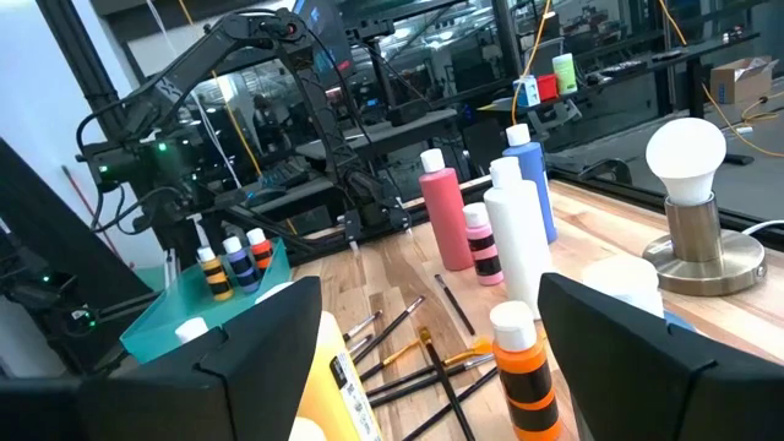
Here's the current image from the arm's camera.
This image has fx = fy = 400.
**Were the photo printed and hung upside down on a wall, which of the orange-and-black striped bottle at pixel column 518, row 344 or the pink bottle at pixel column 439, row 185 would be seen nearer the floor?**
The pink bottle

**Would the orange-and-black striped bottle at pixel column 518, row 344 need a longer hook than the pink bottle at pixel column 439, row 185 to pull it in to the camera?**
No

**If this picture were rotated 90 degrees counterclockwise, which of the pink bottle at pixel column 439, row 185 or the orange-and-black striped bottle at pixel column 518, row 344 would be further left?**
The pink bottle

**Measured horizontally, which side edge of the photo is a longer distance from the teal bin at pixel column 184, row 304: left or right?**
Right

